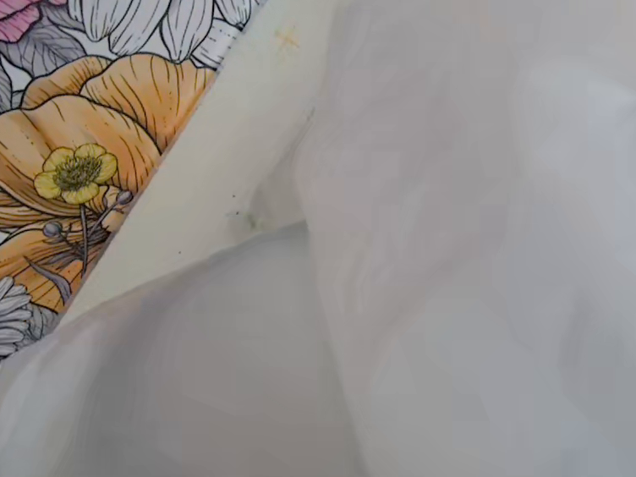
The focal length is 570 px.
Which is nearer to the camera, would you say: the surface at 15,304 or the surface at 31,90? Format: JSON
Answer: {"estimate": "surface at 31,90"}
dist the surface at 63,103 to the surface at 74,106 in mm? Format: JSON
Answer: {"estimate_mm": 10}
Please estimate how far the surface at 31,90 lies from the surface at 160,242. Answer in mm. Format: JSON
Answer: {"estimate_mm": 147}
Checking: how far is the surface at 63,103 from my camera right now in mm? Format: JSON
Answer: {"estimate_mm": 517}
